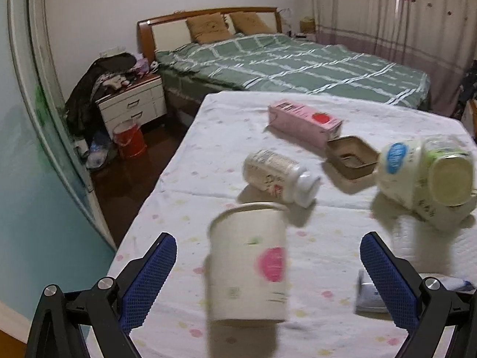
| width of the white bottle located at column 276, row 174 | 4.6 cm |
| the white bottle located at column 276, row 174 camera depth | 24.4 cm |
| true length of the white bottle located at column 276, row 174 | 9.0 cm |
